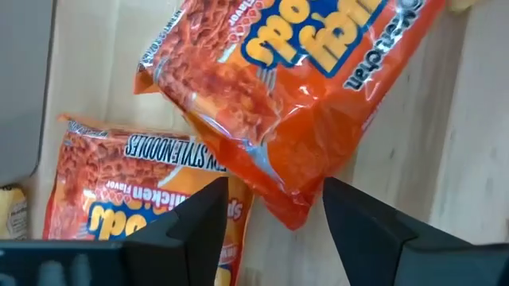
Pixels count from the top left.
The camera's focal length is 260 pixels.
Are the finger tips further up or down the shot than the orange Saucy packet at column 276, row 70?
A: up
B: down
B

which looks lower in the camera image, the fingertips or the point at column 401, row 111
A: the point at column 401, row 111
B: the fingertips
B

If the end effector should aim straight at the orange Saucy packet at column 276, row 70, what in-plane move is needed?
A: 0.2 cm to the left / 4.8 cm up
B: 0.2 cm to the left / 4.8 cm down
A

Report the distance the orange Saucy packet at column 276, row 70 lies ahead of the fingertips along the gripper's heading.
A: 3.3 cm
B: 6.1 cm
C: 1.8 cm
C

